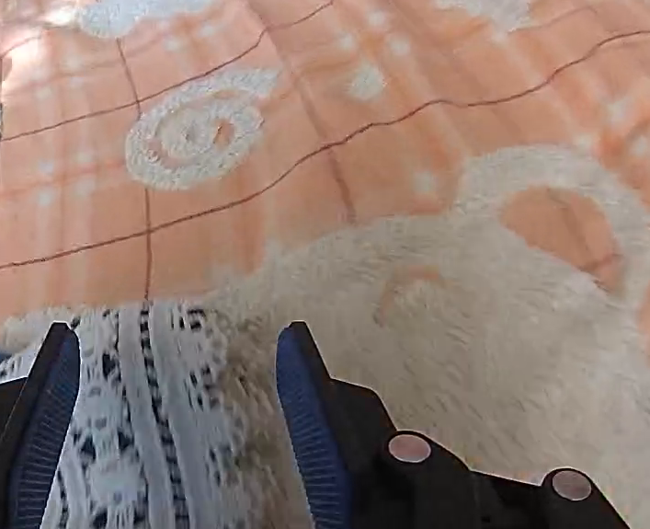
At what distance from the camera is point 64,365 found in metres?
0.097

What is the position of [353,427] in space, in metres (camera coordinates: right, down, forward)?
(0.005, 0.026, 0.088)

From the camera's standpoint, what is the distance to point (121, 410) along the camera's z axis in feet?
0.410

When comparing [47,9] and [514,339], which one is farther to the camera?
[47,9]

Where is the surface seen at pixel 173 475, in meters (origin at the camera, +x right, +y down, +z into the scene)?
(-0.032, 0.049, 0.120)

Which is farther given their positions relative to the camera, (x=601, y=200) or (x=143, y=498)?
(x=601, y=200)

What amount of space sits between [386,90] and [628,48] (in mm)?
112

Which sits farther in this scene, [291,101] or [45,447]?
[291,101]

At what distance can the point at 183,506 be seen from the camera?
11.7cm

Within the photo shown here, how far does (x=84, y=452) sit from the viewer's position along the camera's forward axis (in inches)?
4.78

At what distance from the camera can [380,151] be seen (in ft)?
0.659

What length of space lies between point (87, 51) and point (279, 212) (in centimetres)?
16.6

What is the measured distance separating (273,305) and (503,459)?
0.277 ft

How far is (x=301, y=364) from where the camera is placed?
10.4 centimetres

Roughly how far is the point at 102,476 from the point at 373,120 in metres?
0.153

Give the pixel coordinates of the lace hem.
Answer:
(156, 491)

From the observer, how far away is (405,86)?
214mm

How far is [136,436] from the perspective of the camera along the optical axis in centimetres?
12.2
